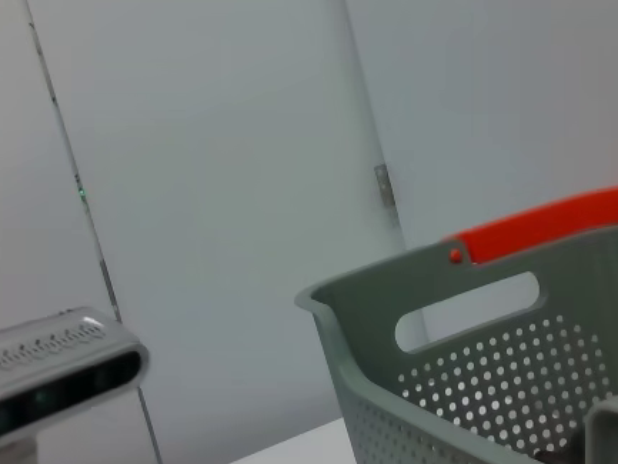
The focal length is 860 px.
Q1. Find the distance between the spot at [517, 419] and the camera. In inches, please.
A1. 23in

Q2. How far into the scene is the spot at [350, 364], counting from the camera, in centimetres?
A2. 45cm

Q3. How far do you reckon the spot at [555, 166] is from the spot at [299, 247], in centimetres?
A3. 30cm

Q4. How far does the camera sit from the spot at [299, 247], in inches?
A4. 35in

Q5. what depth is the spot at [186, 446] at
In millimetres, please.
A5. 877mm

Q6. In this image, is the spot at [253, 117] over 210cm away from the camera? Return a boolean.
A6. false

